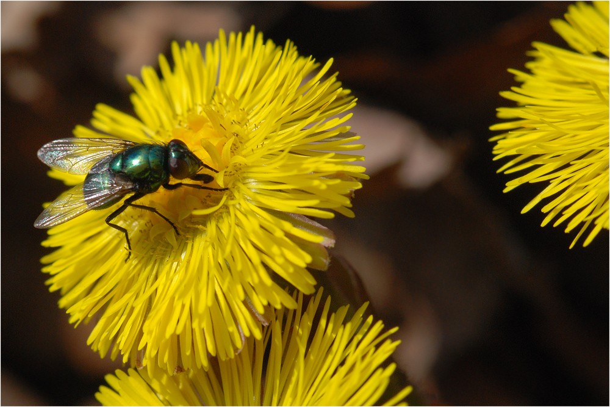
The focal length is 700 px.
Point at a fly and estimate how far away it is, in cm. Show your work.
Position in the image: (116, 176)
Edge pixels: (34, 222), (217, 171)
Apparent size = sqrt((217 - 34)^2 + (222 - 171)^2) = 190 px
Real size: about 1.1 cm
Distance from the camera = focal length * real size / apparent size = 700 * 1.1 / 190 = 4.1 cm
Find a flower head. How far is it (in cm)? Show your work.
Position in the image: (215, 228)
Edge pixels: (113, 357), (308, 57)
Apparent size = sqrt((308 - 113)^2 + (357 - 57)^2) = 358 px
Real size: about 2.0 cm
Distance from the camera = focal length * real size / apparent size = 700 * 2.0 / 358 = 3.9 cm
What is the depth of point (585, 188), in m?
0.04
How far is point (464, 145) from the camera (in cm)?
5.4
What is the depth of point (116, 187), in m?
0.04
